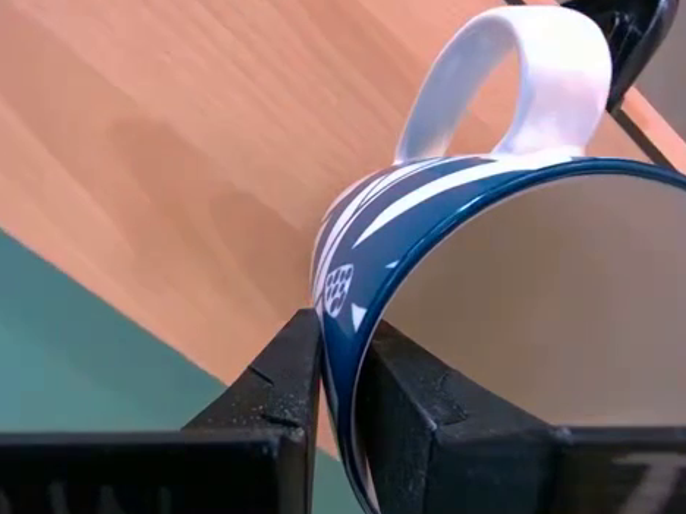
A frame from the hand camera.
Could you estimate how much farther point <210, 65> is from the camera than point <482, 399>? Roughly is fine.
Answer: about 114mm
Is point <415, 302> nearer to the point the photo was taken from than point <504, 91>? (yes/no)
Answer: yes
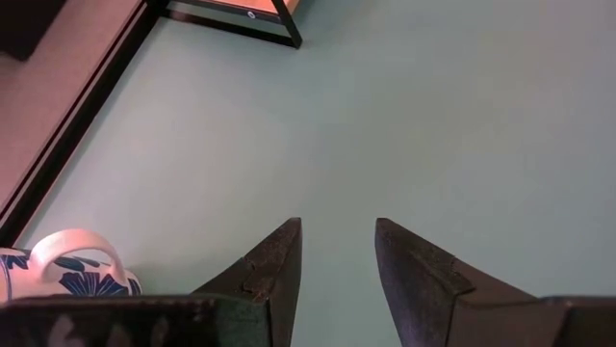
Could you estimate how much farther point <18, 29> is from the camera than point <270, 66>? Roughly is fine.
Answer: about 134mm
Is point <180, 130> nearer to the point the photo was taken from than point <454, 173>? (yes/no)
Answer: no
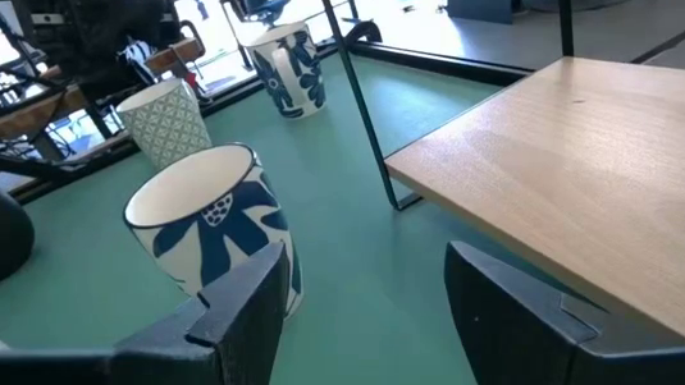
Could you estimate how much farther point <444, 331> is from the camera than point <628, 298>? Roughly is fine.
Answer: about 67mm
Is point <131, 105> nearer to the point the photo was taken from than point <383, 348>? (yes/no)
Answer: no
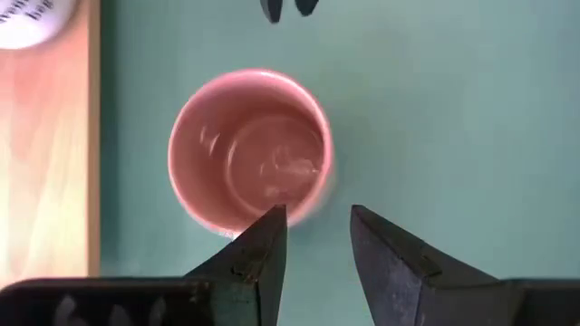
Could you estimate how much farther point <154, 211> is from the camera than point <412, 307>? Roughly is fine.
Answer: about 198mm
